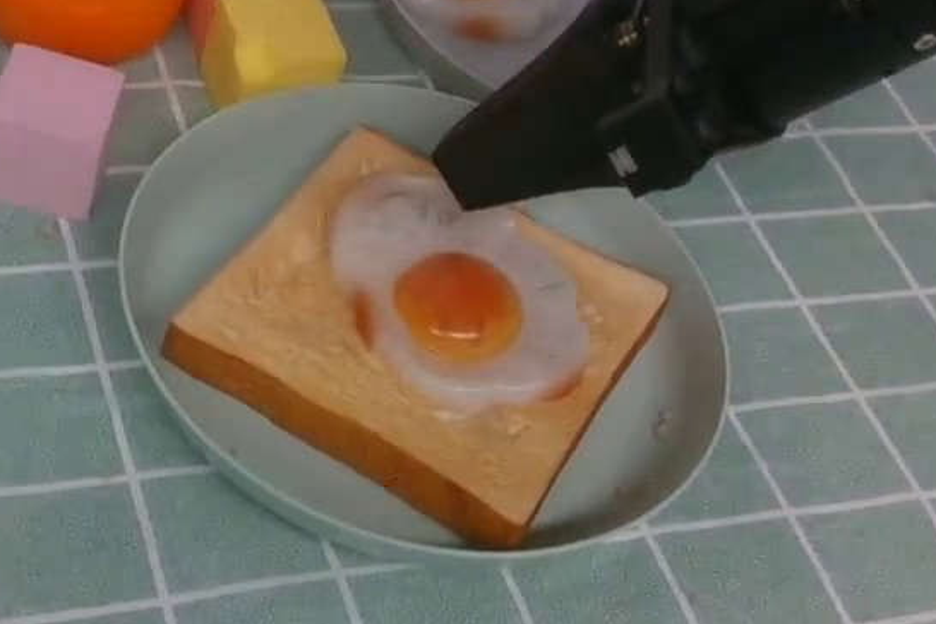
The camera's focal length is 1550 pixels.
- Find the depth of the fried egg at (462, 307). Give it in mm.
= 447
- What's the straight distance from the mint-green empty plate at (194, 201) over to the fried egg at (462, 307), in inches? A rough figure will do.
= 4
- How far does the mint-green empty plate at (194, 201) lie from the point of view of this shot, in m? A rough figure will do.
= 0.50
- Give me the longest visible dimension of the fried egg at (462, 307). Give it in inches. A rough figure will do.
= 4
